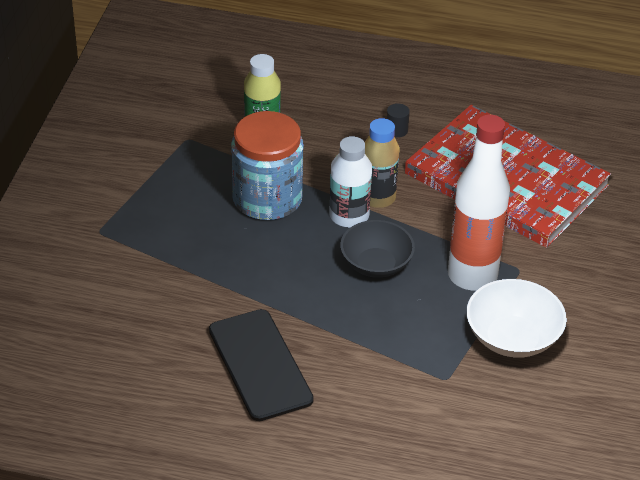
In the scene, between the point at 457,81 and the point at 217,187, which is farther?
the point at 457,81

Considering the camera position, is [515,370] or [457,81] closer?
[515,370]

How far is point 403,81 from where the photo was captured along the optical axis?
7.210 ft

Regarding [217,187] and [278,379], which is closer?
[278,379]

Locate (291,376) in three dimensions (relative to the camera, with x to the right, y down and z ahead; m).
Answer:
(-0.032, 0.151, 1.807)

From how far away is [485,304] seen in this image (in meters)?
1.88

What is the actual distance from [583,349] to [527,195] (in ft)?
0.79

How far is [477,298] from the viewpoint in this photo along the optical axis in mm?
1866

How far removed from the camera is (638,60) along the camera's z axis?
3266mm

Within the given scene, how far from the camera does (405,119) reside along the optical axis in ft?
6.88

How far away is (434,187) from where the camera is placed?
2044 mm

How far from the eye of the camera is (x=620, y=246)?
6.490 feet

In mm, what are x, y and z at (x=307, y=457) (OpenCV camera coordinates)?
(-13, 231, 1737)

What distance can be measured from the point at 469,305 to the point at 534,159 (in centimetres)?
29.1

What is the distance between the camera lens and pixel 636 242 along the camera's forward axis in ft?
6.51

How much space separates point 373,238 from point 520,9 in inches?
60.47

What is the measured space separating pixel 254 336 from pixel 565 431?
363mm

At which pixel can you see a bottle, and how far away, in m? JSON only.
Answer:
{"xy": [261, 86], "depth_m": 2.048}
